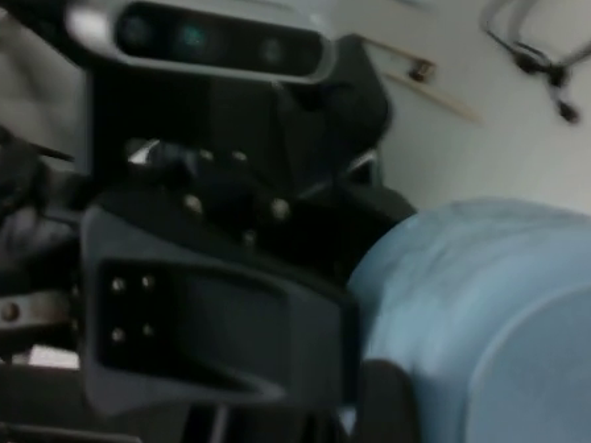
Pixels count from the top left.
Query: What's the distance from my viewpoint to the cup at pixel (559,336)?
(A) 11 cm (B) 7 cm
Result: (A)
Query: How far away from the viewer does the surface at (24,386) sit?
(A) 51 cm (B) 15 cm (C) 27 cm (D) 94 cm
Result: (A)
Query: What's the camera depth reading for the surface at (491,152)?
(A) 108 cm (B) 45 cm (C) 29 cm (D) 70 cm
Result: (D)
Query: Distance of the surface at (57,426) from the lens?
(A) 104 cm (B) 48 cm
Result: (B)
